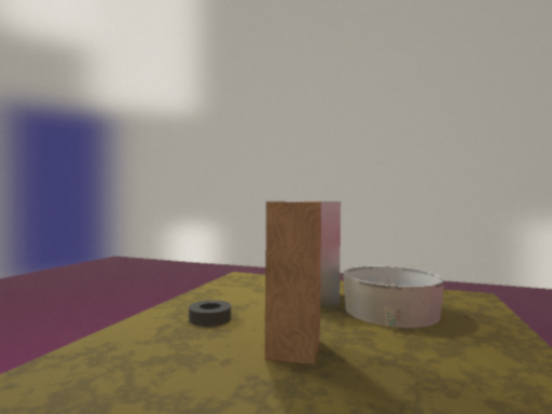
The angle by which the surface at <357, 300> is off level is 85 degrees.
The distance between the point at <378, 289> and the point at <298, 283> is 17 cm.
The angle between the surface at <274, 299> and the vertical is 0 degrees.
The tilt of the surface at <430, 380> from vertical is 90 degrees.
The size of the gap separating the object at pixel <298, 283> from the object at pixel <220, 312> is 9 cm.
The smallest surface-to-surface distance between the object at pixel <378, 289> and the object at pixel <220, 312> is 18 cm.
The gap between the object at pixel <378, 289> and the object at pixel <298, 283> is 10 cm.
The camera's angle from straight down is 89 degrees.
